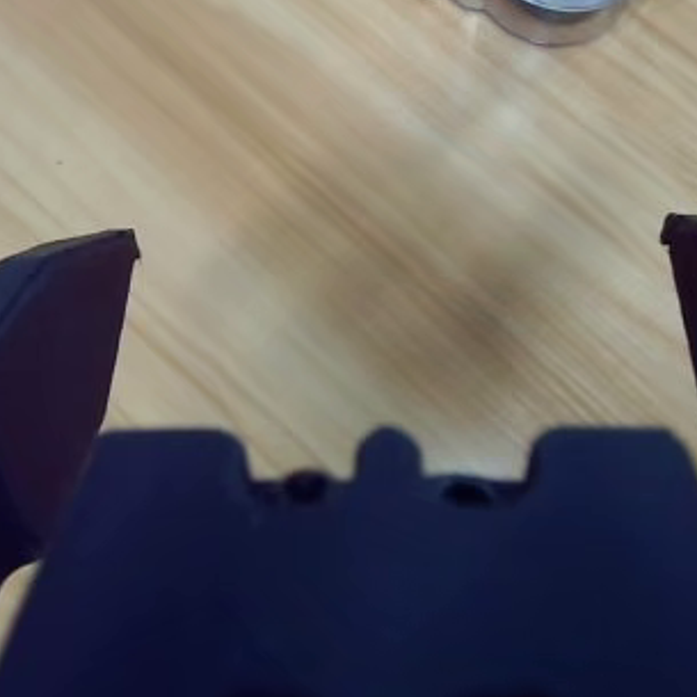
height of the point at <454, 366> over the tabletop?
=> It's 0.0 centimetres up.
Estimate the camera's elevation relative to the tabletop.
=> The camera is at 25.7 centimetres.
